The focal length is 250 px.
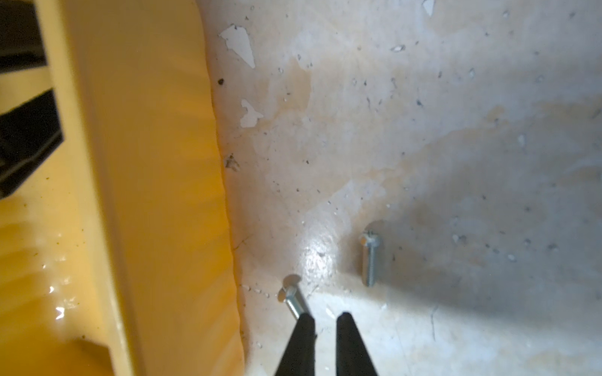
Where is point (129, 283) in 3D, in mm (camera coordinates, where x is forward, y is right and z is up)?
(68, -44, -23)

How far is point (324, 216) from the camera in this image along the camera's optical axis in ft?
0.38

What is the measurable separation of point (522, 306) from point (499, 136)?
0.06m

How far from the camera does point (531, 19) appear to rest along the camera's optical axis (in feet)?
0.27

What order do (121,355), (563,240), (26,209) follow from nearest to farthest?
(121,355), (563,240), (26,209)

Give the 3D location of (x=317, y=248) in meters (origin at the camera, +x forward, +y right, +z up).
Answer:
(0.118, 0.008, -0.026)

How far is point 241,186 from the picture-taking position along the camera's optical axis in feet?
0.41

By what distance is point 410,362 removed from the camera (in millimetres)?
115

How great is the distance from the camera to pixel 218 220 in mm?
118

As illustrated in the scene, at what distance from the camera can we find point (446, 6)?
8.7cm

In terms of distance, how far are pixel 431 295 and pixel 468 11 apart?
10.3 centimetres

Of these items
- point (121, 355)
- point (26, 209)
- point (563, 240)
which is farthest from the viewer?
point (26, 209)

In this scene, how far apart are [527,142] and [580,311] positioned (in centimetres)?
6.4

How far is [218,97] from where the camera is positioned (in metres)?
0.12

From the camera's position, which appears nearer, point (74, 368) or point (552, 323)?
point (552, 323)

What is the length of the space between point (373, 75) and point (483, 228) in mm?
70

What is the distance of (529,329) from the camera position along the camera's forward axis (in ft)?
0.32

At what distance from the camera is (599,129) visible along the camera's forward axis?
8.1 centimetres

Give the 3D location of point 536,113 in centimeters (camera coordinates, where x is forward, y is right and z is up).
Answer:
(8.5, 8.2, 2.4)

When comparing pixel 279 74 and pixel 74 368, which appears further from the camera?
pixel 74 368

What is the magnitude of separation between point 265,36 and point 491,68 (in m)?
0.09

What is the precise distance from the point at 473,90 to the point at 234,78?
0.317 feet

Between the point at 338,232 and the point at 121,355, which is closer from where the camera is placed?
the point at 121,355
